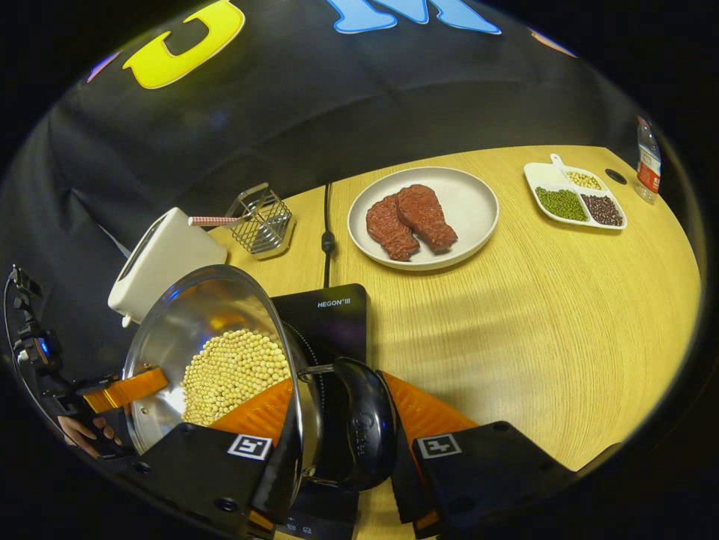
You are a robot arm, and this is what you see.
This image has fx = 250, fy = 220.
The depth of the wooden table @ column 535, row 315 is 188 millimeters.
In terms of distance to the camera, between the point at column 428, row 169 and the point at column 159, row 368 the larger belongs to the point at column 428, row 169.
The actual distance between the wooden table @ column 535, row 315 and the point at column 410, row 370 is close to 141 millimeters.
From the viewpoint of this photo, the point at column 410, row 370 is 208 millimeters away.
